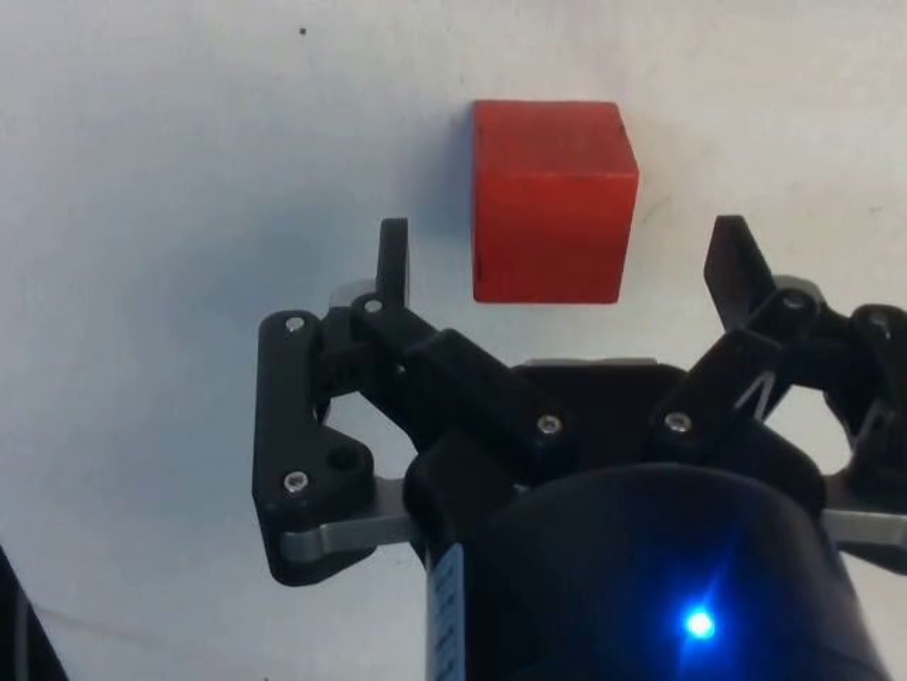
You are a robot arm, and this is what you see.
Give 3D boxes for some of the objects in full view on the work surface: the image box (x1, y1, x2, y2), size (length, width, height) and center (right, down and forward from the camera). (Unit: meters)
1. red cube: [473, 101, 639, 304]; [0.050, 0.049, 0.050]; [0.032, -0.049, 0.295] m

